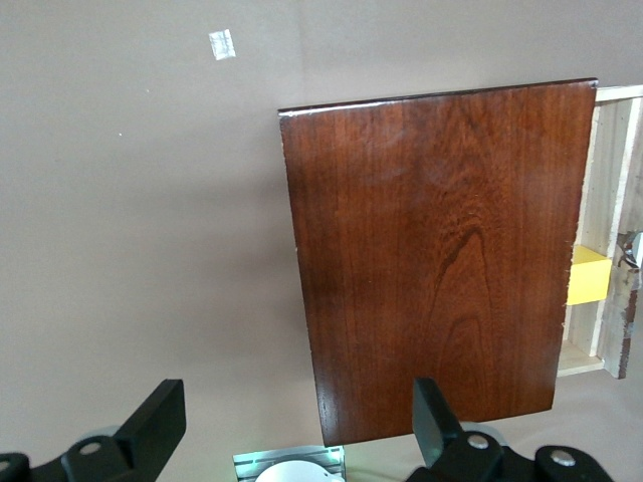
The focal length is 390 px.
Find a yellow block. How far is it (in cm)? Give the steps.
Position in the image: (590, 266)
Endpoints: (586, 301), (593, 251)
Span in pixels = sqrt((593 - 586)^2 + (301 - 251)^2) = 50 px
Actual span: about 5.6 cm
Distance from the camera = focal length * actual span / span in pixels = 390 * 5.6 / 50 = 43.7 cm
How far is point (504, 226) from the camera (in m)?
0.344
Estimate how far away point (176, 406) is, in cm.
14.6
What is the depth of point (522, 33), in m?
0.486
